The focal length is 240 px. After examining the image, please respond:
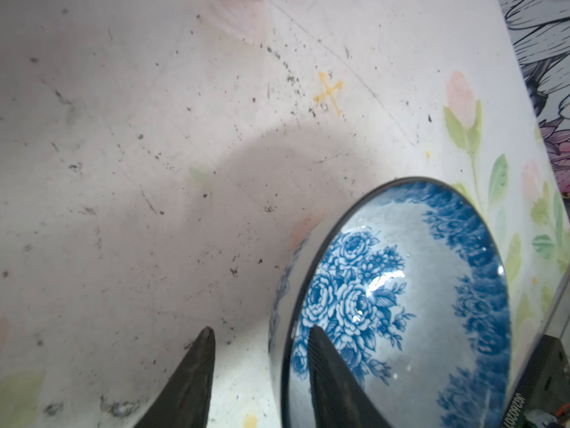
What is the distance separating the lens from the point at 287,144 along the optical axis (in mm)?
134

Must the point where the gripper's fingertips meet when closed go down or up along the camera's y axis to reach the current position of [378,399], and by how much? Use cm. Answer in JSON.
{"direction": "down", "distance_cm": 3.9}

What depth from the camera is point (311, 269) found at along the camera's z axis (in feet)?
0.233

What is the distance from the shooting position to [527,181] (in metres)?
0.270

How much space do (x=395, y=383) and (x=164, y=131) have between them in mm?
164

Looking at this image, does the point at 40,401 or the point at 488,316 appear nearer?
the point at 40,401

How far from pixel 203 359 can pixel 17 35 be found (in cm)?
12.9

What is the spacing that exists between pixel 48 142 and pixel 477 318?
0.201 m

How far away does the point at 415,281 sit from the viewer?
14.1 centimetres

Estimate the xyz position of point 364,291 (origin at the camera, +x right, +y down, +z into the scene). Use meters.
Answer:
(0.044, 0.041, 0.142)

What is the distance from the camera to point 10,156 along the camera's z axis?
78mm

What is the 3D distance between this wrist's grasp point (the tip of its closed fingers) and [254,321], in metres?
0.027

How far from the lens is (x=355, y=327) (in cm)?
13.9

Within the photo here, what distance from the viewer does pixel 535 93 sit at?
348 mm

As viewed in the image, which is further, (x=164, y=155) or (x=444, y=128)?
(x=444, y=128)

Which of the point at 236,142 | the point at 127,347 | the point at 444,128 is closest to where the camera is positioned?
the point at 127,347

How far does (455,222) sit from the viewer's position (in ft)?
0.378

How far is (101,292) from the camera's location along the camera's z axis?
91 mm

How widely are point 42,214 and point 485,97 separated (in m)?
0.333

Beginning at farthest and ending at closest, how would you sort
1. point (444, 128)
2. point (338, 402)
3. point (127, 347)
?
point (444, 128) → point (127, 347) → point (338, 402)

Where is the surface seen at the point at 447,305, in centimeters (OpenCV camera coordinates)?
(8.3, 4.4, 13.4)

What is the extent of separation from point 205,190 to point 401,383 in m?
0.136

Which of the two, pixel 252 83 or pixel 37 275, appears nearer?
pixel 37 275

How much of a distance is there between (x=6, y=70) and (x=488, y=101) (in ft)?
1.109

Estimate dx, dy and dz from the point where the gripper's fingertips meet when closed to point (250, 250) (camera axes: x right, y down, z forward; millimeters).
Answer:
(-8, -31, 27)

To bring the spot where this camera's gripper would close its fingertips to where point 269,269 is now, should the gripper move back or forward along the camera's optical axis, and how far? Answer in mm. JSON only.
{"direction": "forward", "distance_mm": 32}

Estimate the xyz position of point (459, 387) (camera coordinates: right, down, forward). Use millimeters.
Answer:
(81, 76, 123)
